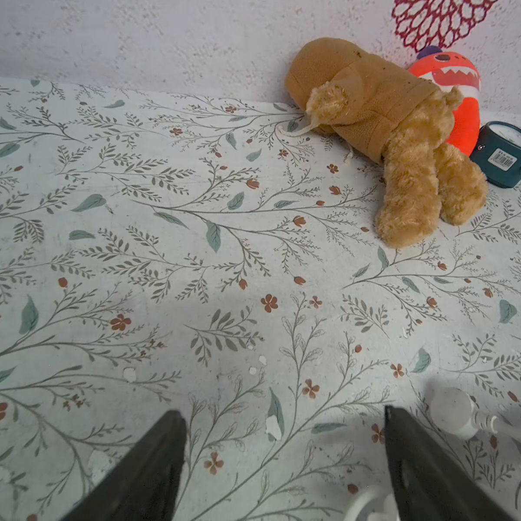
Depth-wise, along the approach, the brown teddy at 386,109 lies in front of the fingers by 28.5 cm.
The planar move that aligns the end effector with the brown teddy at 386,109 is 10.1 cm to the right and 7.9 cm up.
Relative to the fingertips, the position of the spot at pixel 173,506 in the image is lower.
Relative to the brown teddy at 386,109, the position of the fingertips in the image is lower.
